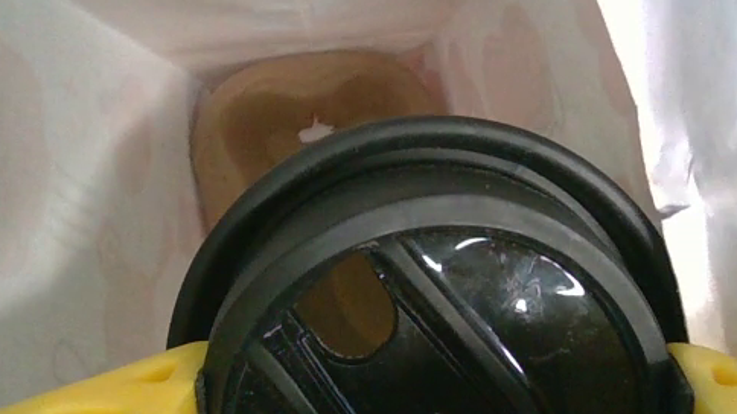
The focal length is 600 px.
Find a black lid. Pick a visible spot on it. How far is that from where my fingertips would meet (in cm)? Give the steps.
Where the fingertips would meet: at (441, 381), depth ≈ 9.3 cm
Black lid: at (503, 407), depth ≈ 8.3 cm
Ahead = object depth − fingertip depth = 8.3 − 9.3 = -1.0 cm
Right of the fingertips ≈ 0.8 cm
Down from the fingertips ≈ 0.0 cm
Total distance = √(ahead² + right² + down²) = √((-1.0)² + 0.8² + 0.0²) = 1.3 cm
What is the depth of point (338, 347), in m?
0.082
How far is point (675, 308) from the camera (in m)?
0.099
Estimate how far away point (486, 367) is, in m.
0.081
